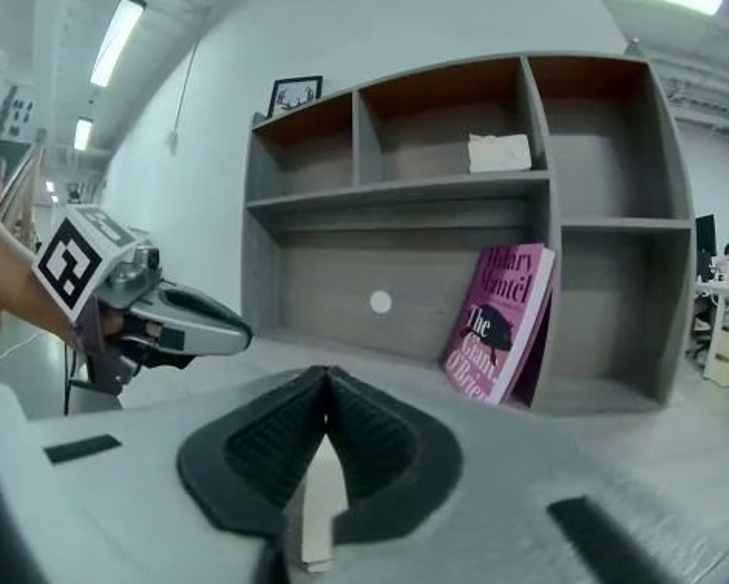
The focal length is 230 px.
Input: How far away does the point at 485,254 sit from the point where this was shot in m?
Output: 0.417 metres
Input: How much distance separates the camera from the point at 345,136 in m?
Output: 0.501 metres
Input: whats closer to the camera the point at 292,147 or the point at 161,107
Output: the point at 292,147
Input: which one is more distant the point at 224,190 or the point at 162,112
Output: the point at 162,112
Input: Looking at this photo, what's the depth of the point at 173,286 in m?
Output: 0.197 metres
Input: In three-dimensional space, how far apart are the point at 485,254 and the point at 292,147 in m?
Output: 0.565 metres
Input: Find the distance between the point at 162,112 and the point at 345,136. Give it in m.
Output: 1.783 metres
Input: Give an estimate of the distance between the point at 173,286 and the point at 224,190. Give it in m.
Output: 0.748 metres
